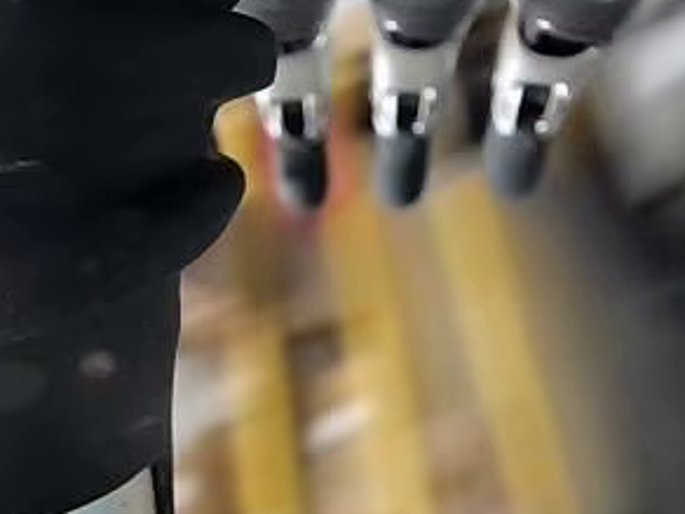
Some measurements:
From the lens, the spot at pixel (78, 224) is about 5.5 cm away.
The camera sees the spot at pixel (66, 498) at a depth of 6.6 cm.
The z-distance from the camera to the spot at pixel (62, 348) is 5.9 cm.
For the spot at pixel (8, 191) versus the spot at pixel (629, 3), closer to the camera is the spot at pixel (8, 191).
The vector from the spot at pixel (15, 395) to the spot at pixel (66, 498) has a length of 1.3 cm.
